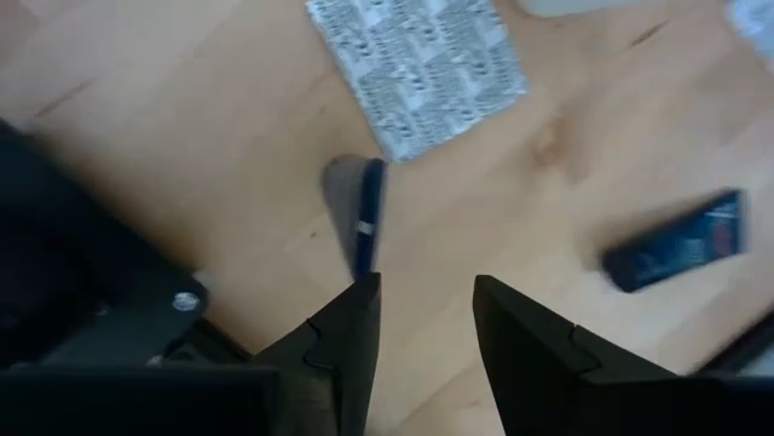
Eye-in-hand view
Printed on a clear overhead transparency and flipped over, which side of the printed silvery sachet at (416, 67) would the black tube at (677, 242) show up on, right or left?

Left.

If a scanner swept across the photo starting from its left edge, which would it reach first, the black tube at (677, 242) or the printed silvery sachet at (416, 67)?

The printed silvery sachet.

